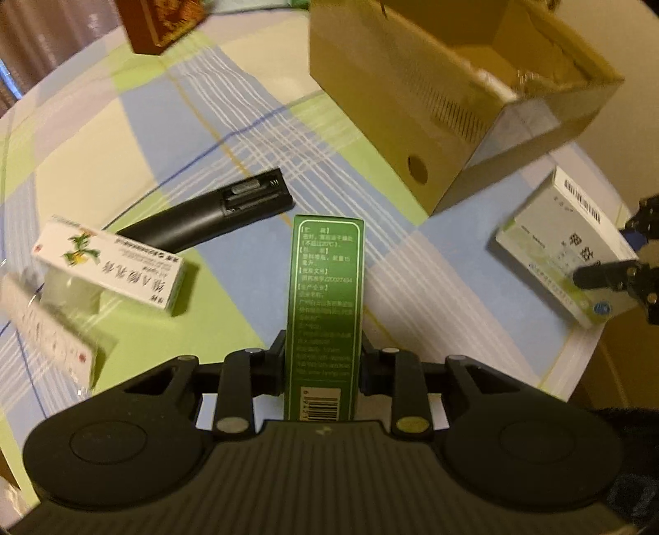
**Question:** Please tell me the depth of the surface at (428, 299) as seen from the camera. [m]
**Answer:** 0.212 m

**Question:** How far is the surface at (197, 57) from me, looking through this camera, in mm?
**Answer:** 298 mm

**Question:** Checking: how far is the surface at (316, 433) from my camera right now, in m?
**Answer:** 0.059 m

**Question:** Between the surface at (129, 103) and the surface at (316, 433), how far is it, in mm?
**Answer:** 383 mm

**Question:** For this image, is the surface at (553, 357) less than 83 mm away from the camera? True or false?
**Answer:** false

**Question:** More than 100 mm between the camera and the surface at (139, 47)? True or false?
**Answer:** true

